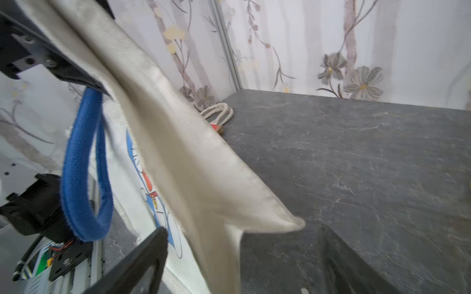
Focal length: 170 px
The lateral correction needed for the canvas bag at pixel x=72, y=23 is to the left.
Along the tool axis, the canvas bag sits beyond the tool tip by seven centimetres.
